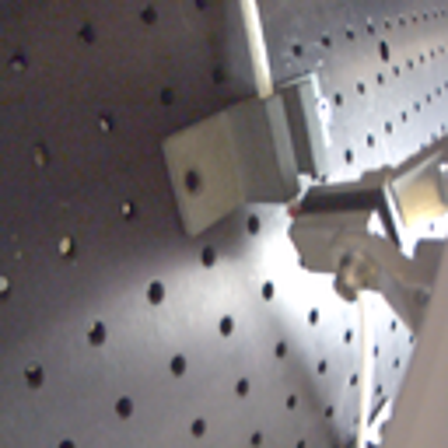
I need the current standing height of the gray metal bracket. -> 29 millimeters
